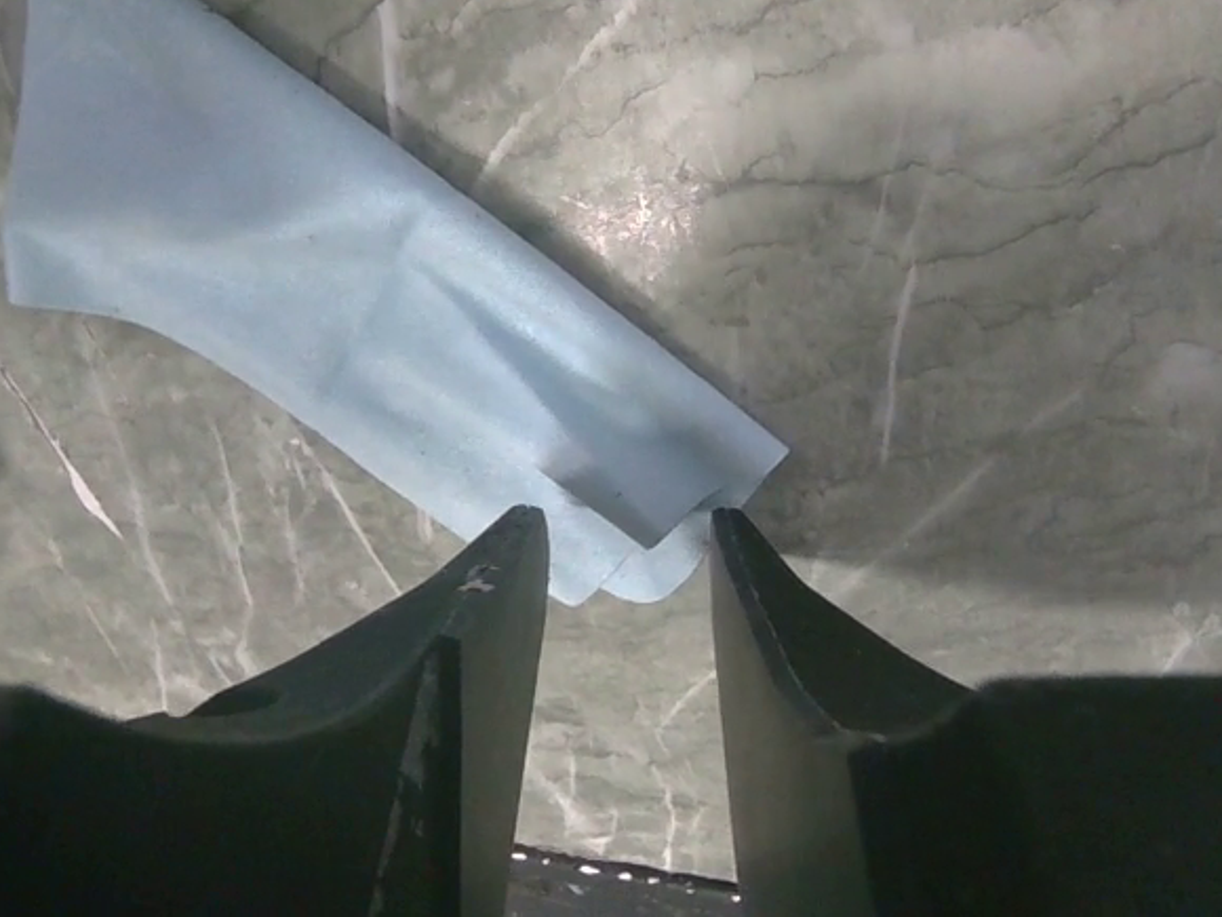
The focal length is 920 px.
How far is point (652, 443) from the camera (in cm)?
14.3
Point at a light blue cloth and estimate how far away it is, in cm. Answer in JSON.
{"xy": [222, 216], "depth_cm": 14.3}
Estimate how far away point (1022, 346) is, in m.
0.12
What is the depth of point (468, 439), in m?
0.15
